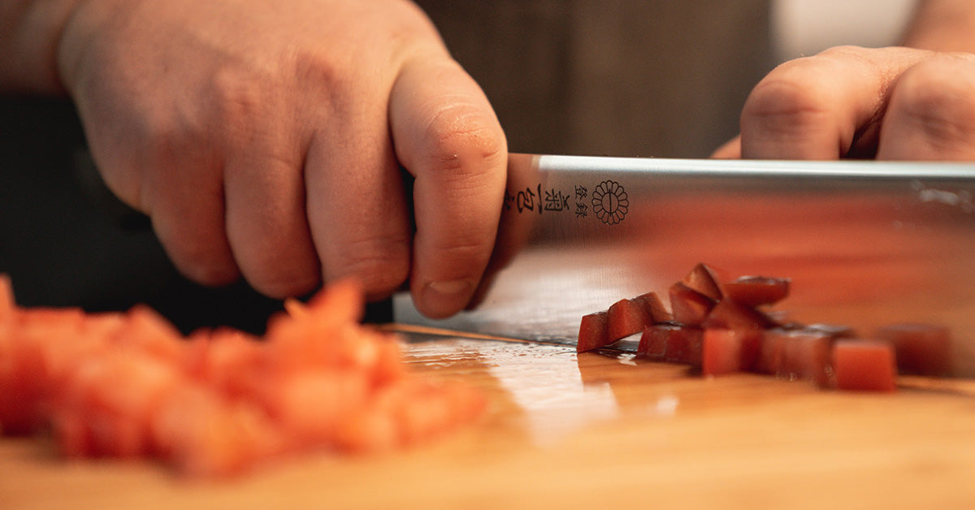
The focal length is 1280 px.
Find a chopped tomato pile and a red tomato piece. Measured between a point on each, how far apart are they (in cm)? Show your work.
Chopped tomato pile: at (760, 336), depth ≈ 31.6 cm
Red tomato piece: at (920, 347), depth ≈ 30.9 cm
Offset across the image ≈ 3.7 cm
Depth offset = 31.6 - 30.9 = 0.7 cm
Total distance = sqrt(offset across the image^2 + depth offset^2) = sqrt(3.7^2 + 0.7^2) = 3.8 cm
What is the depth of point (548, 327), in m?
0.395
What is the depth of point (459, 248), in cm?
40.0
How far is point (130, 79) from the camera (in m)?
0.418
